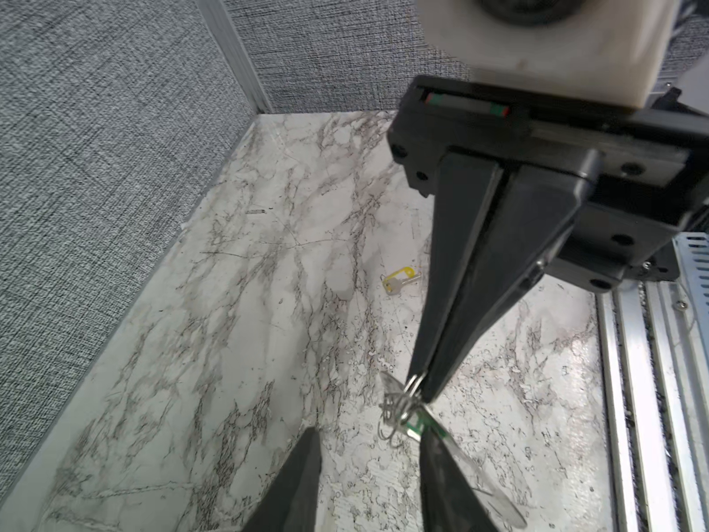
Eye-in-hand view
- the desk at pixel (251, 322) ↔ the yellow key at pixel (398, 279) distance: 23.4cm.
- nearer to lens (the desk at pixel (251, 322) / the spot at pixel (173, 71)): The desk at pixel (251, 322).
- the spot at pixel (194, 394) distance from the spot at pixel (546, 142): 48.4cm.
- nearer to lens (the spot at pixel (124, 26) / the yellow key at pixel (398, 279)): The yellow key at pixel (398, 279).
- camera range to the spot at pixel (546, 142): 9.0cm.
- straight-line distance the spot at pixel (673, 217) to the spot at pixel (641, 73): 4.6cm.
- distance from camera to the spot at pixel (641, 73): 7.5cm.
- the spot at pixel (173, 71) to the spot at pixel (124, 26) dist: 9.1cm.
